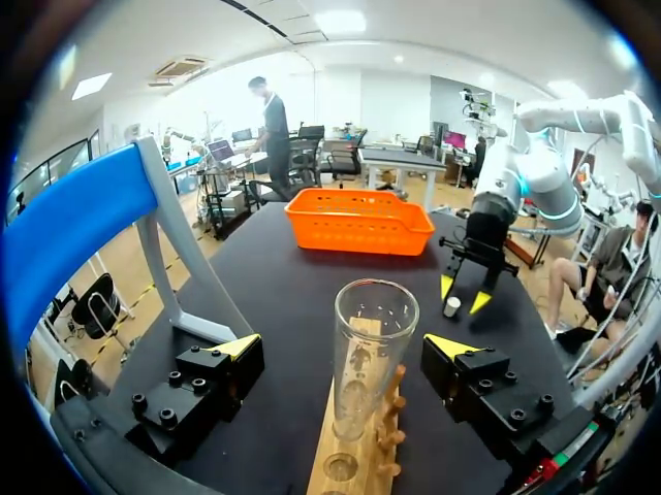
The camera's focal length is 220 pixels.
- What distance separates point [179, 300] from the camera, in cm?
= 32
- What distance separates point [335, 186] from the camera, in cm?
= 317
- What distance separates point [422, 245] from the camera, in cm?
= 42
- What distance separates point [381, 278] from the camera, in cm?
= 38
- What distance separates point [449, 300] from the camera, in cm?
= 30
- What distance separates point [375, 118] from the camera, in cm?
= 416
